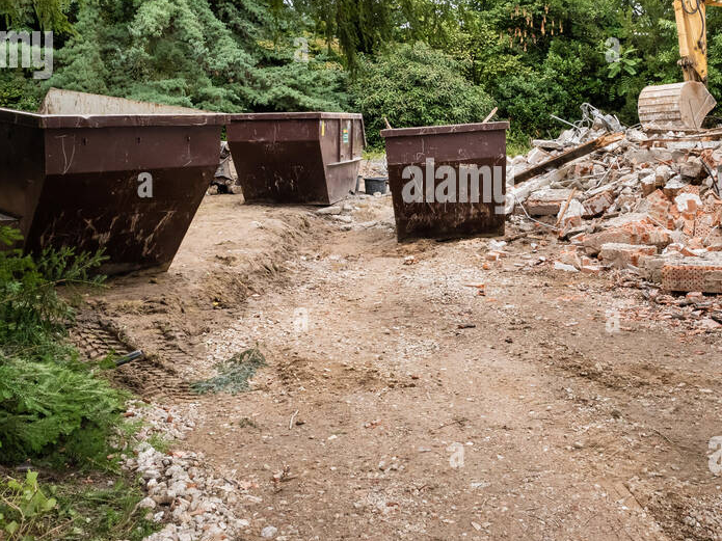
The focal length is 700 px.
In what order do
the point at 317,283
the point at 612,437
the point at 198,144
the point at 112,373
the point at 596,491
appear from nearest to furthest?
1. the point at 596,491
2. the point at 612,437
3. the point at 112,373
4. the point at 198,144
5. the point at 317,283

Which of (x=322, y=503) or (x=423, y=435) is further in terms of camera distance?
(x=423, y=435)

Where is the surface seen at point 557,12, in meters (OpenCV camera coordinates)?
(7.05, -9.25, 24.15)

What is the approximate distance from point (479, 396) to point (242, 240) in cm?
509

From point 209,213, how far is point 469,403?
7.90m

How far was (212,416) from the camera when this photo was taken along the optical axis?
440 cm

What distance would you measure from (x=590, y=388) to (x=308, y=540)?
2.35 m

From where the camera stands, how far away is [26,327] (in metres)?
4.16

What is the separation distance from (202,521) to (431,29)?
3027mm

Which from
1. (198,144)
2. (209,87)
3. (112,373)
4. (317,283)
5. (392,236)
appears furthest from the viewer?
(209,87)

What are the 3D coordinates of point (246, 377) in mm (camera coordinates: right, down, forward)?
(-758, 728, 5047)

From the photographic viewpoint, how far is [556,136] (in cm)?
2315

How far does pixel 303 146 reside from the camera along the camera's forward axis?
11595 millimetres

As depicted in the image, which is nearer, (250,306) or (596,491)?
(596,491)

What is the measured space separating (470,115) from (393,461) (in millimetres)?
20392

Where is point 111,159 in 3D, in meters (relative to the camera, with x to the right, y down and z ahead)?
(-1.96, -0.90, 5.95)

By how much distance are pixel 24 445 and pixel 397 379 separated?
2.31 m

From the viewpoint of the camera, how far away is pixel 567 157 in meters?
12.6

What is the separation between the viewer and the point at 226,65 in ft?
67.0

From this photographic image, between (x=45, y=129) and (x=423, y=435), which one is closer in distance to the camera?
(x=423, y=435)

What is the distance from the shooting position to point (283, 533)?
3.14m

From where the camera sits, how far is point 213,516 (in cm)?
324

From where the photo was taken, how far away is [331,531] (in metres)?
3.13
